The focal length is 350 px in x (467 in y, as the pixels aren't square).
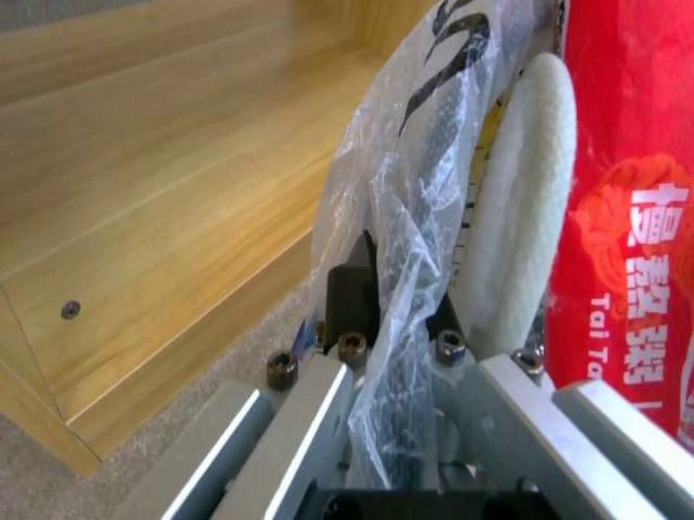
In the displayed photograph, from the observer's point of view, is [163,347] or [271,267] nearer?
[163,347]

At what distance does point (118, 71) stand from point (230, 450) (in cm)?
50.6

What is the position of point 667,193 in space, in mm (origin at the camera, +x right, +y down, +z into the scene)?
(104, -17, 113)

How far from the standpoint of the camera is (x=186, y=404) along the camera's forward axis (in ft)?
1.202

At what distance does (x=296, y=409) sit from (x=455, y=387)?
0.044 meters

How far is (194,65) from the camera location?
490mm

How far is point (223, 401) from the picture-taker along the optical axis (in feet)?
0.268

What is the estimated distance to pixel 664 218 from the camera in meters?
0.114

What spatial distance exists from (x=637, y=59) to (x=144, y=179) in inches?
16.20

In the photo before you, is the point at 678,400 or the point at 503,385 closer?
the point at 503,385

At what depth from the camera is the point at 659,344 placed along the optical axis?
0.398 feet

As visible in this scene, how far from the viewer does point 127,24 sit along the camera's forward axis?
49.4 cm

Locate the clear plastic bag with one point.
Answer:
(411,217)

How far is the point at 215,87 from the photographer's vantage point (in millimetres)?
479

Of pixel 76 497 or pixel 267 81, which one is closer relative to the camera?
pixel 76 497

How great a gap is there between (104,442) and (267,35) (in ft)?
1.579

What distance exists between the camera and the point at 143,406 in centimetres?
32.8

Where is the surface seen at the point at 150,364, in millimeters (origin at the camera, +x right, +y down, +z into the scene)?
(-168, 66, 301)
